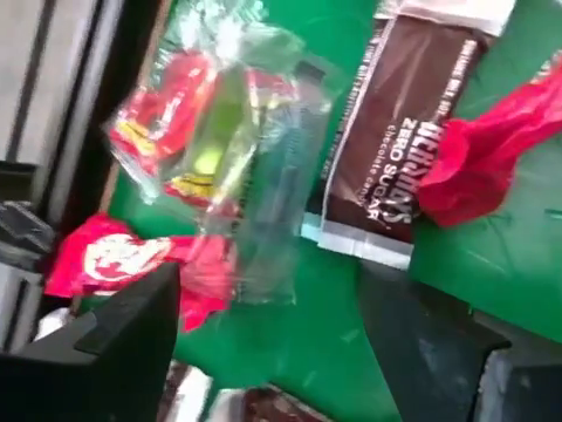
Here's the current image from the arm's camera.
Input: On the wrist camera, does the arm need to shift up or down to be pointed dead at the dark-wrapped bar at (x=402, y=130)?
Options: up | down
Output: up
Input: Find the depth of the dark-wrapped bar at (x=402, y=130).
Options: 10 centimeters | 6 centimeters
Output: 10 centimeters
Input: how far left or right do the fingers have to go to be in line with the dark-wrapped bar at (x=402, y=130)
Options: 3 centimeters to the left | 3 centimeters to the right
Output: 3 centimeters to the right
